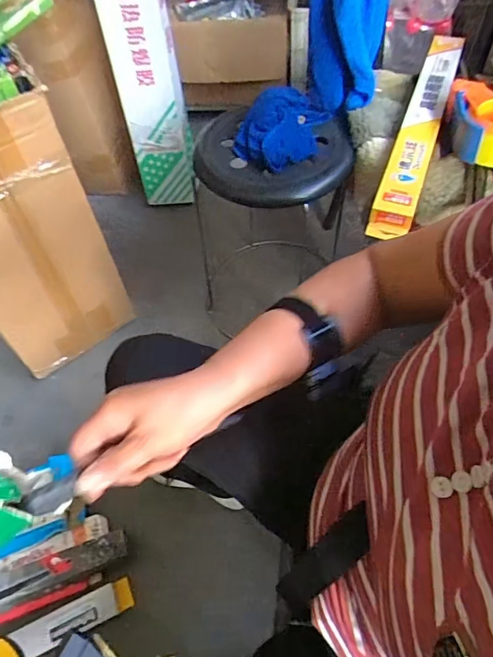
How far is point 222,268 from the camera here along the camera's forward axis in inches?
45.04

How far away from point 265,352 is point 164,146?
0.99 metres

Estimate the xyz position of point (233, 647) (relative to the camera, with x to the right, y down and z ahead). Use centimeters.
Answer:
(-2.2, 53.1, 74.1)

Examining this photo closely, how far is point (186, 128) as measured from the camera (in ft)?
3.90

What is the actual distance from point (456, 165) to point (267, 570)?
74.1 cm

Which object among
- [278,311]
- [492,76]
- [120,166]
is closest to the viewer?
[278,311]

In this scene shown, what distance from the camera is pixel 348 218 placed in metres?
1.20

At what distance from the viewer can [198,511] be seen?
81.3 cm

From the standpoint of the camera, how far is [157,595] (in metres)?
0.78

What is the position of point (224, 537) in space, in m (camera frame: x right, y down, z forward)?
(-0.040, 0.376, 0.802)

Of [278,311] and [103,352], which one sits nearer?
[278,311]

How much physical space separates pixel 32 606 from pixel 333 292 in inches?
30.41

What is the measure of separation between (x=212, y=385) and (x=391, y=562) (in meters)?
0.17

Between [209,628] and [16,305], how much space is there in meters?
0.68

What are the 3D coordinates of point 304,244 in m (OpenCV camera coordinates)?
(0.159, -0.230, 1.222)

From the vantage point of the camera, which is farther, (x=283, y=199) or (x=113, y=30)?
(x=113, y=30)

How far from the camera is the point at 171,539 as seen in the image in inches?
31.69

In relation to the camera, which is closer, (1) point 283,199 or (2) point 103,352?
(1) point 283,199

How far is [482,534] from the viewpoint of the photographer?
242 mm

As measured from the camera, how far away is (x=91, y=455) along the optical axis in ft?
1.04

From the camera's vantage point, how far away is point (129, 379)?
1.855 feet

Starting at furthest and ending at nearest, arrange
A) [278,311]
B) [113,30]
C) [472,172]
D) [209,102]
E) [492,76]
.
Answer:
[209,102]
[113,30]
[492,76]
[472,172]
[278,311]

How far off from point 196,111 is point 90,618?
1.40m
